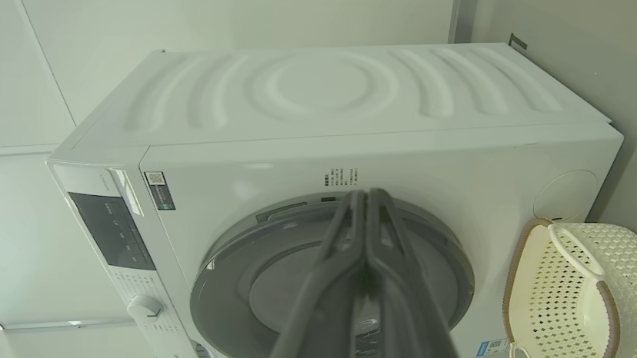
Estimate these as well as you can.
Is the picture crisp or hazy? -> Somewhat hazy, with a greenish tint.
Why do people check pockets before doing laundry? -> Forgotten things like tissues, coins or pens can make a mess or cause damage in the wash.
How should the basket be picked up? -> Grip it gently by its rim.
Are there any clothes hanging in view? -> No, none are visible.
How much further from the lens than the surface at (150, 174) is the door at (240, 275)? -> 4.6 inches
